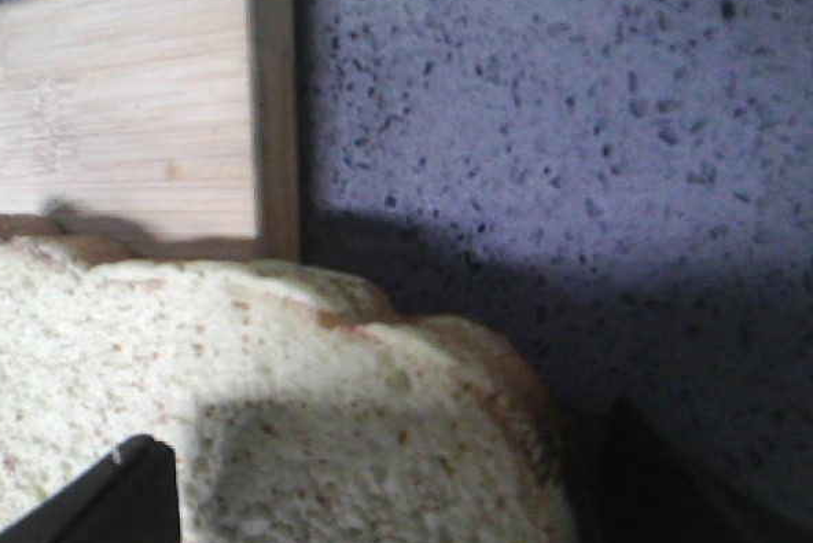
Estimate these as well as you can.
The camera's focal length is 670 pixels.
Operator: Please give the three-axis offset from the jaws to the wooden cutting board at (124, 106).
Options: 6 centimeters left, 6 centimeters up and 6 centimeters forward | 6 centimeters right, 6 centimeters up and 6 centimeters forward | 6 centimeters right, 6 centimeters down and 6 centimeters forward | 6 centimeters left, 6 centimeters down and 6 centimeters forward
Robot: 6 centimeters left, 6 centimeters up and 6 centimeters forward
Operator: Estimate the distance between the camera and the bread at (371, 487).
Options: 6 centimeters | 12 centimeters | 2 centimeters | 3 centimeters
Robot: 12 centimeters
